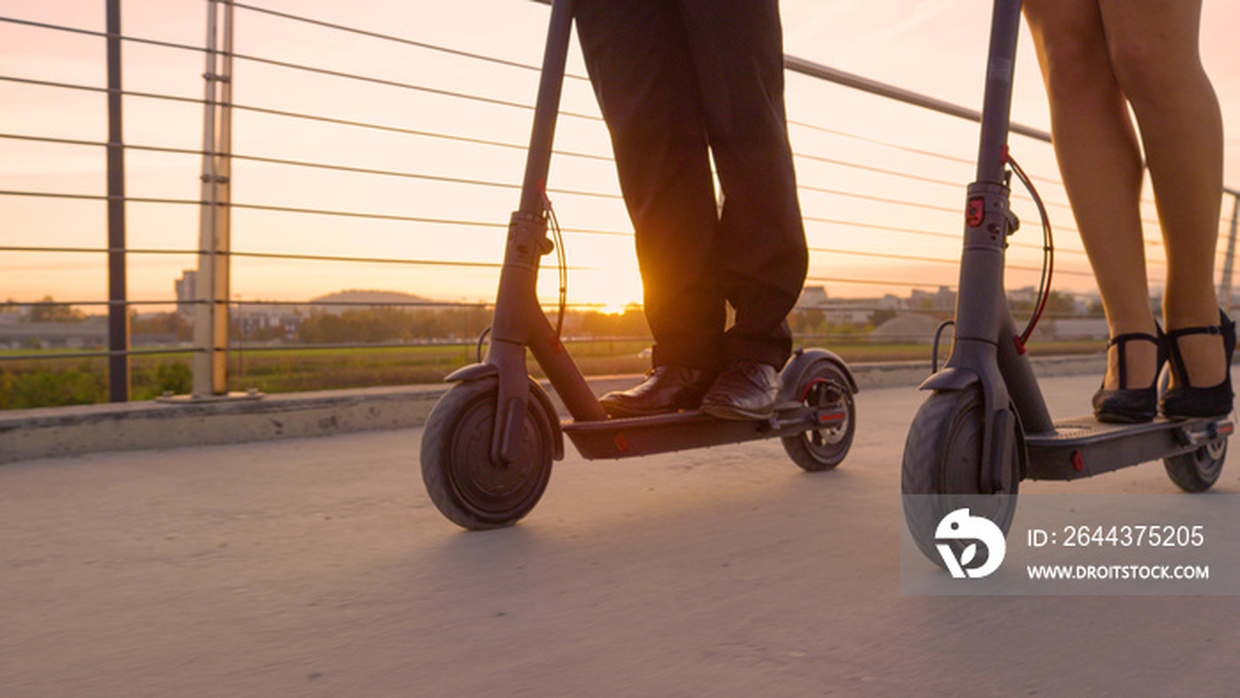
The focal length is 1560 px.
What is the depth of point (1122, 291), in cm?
231.0
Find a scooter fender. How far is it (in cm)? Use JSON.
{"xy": [534, 390], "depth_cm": 222.0}
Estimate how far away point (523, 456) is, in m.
2.185
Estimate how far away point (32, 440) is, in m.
2.715
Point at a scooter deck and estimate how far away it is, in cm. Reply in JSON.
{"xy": [693, 431], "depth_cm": 235.6}
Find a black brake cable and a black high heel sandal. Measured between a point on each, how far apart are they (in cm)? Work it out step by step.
Black brake cable: at (1044, 252), depth ≈ 211.3 cm
Black high heel sandal: at (1187, 390), depth ≈ 228.5 cm
Offset in the image plane ≈ 32.0 cm
Depth offset = 228.5 − 211.3 = 17.2 cm
Distance = √(offset in the image plane² + depth offset²) = √(32.0² + 17.2²) = 36.3 cm
